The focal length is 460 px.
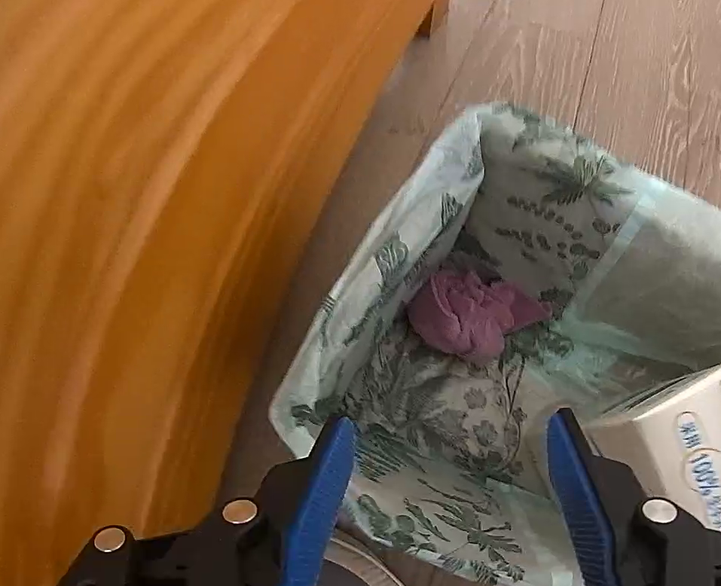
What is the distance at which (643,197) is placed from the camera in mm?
201

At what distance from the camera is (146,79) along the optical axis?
0.389ft

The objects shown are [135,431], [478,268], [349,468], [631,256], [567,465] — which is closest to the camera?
[567,465]

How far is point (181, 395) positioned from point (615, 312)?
285mm

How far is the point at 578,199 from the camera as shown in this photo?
22.3 cm

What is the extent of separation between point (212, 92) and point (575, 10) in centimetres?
56.6

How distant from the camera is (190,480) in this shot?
260 mm

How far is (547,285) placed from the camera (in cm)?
31.1

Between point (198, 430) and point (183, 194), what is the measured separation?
0.488 feet

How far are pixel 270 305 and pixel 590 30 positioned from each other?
52.4cm

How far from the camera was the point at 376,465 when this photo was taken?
23.5 centimetres

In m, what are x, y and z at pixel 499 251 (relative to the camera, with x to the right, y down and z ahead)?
(0.094, -0.028, 0.306)

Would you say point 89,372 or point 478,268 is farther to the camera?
point 478,268

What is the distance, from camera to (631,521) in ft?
0.21

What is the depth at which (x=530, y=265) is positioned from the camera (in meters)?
0.30

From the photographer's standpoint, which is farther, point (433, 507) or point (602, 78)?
point (602, 78)

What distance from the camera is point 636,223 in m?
0.21

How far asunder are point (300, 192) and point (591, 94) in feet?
1.22

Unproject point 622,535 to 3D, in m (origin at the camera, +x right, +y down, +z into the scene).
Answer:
(0.043, 0.042, 0.063)

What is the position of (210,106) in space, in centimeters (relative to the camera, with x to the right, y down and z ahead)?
(-5.9, -6.9, 15.9)

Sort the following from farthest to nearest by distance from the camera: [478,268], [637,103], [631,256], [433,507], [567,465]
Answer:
1. [637,103]
2. [478,268]
3. [631,256]
4. [433,507]
5. [567,465]

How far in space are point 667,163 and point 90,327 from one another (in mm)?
536

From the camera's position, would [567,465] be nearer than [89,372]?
Yes
